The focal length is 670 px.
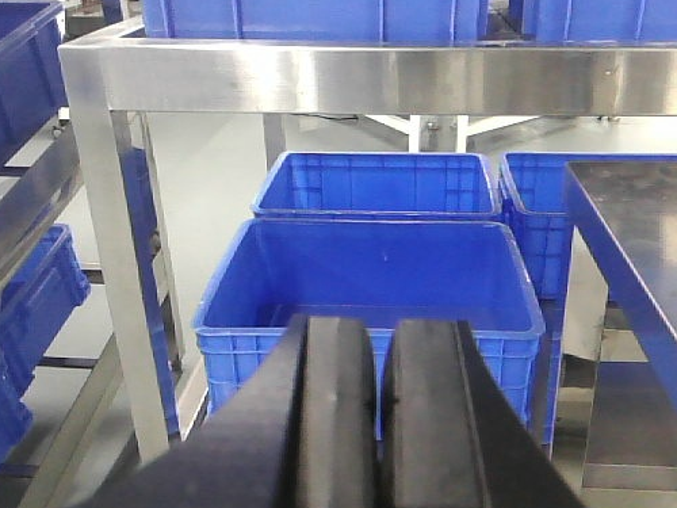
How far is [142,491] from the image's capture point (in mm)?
68

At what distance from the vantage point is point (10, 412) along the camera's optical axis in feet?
3.10

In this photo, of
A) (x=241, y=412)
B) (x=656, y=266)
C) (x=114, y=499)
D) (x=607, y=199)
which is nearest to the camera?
(x=114, y=499)

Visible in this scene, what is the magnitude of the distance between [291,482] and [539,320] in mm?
747

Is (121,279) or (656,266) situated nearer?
(656,266)

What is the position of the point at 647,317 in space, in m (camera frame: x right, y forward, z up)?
(0.195, 0.422, -0.040)

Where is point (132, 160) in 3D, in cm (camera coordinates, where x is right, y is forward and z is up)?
(-19.6, 64.0, 8.9)

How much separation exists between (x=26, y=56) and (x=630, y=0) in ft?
2.81

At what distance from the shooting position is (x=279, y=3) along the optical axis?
58.3 centimetres

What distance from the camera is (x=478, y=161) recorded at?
1.19 meters

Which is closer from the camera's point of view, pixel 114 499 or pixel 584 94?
pixel 114 499

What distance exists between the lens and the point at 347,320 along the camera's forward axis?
0.361ft

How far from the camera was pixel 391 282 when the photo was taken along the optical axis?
1.02 meters

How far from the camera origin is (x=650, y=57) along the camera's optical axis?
1.721ft

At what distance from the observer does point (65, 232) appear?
1233 millimetres

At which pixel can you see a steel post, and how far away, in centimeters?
[123,289], 68.6 centimeters

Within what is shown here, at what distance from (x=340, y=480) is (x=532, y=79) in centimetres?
51.1

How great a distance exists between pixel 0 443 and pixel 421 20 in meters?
0.78
